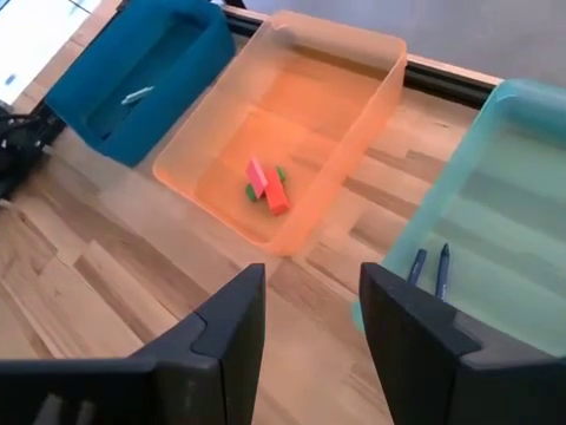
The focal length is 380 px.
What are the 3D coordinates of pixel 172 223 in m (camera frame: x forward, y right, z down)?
(0.476, -0.138, 0.014)

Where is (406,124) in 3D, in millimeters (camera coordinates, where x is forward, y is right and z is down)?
(421, 136, -97)

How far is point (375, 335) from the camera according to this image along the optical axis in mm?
93

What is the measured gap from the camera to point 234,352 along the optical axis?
64mm

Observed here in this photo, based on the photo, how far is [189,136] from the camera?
1.478 ft

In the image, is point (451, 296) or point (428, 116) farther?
point (428, 116)

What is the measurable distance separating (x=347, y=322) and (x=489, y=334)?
308 mm

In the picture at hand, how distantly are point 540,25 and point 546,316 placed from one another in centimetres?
148.0

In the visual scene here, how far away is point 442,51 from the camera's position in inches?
57.18

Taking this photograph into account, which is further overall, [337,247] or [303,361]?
[337,247]

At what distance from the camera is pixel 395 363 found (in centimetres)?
8.2

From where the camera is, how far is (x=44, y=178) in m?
0.597

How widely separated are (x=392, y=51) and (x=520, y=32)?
1.320 m

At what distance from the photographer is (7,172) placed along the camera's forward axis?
597mm

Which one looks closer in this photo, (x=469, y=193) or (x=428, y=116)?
(x=469, y=193)

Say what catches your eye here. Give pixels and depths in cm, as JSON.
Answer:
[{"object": "green eraser", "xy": [281, 175], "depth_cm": 44.5}]

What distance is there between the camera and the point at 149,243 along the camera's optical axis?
476 millimetres

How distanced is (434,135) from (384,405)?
0.270m
